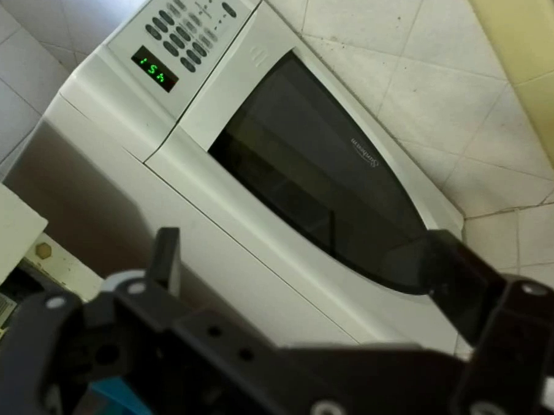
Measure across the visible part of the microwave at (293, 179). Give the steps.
Real size: about 29.0 cm
Opposite edges: (183, 287), (366, 110)
Apparent size = sqrt((366 - 183)^2 + (287 - 110)^2) = 255 px
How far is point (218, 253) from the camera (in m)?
0.404
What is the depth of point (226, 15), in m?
0.415
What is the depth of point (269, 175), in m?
0.408
